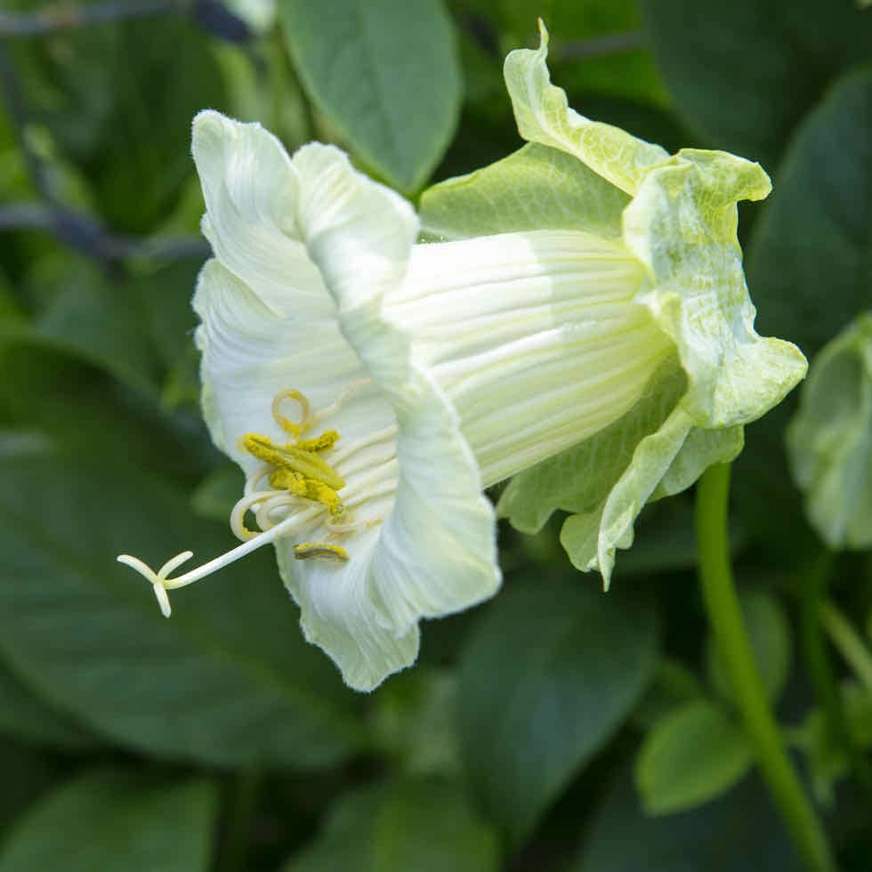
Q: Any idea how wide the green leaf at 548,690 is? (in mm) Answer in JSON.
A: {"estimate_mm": 20}
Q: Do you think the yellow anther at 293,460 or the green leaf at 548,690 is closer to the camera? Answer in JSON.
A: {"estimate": "yellow anther"}
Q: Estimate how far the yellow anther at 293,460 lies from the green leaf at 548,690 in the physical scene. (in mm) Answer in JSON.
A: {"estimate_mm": 70}
